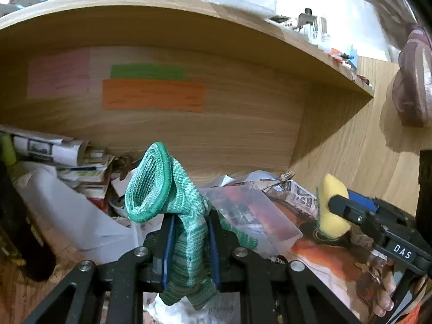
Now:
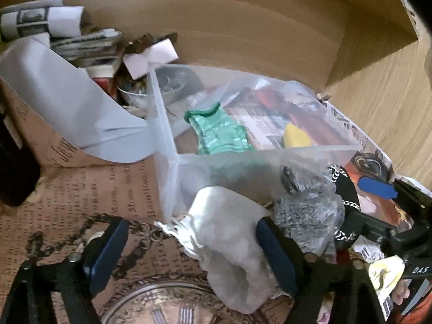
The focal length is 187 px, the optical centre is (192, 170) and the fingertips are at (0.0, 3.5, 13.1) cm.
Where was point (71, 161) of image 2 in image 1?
[79, 258]
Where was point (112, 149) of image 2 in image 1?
[107, 251]
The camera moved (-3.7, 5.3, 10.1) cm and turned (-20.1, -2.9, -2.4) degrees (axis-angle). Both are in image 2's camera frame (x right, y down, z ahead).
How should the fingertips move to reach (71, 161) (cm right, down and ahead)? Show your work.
Same point in image 1: (79, 258)
Lens distortion: too large to triangulate
Depth ~ 15.6 cm
Right of the camera ~ -11.9 cm
Down from the camera ~ -0.9 cm
Offset = (right, down, depth) - fingertips = (-11.9, -0.9, 15.6) - (0.0, 3.5, 13.1) = (-11.9, -4.4, 2.5) cm
Would the fingertips close on that exact spot? no
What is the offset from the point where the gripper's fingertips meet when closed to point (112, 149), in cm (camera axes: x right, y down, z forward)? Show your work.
Same point in image 1: (107, 251)
Lens distortion: too large to triangulate
Depth ~ 19.4 cm
Right of the camera ~ -9.0 cm
Down from the camera ~ -2.3 cm
Offset = (right, down, depth) - fingertips = (-9.0, -2.3, 19.4) - (0.0, 3.5, 13.1) = (-9.0, -5.8, 6.3) cm
Would the fingertips close on that exact spot? no
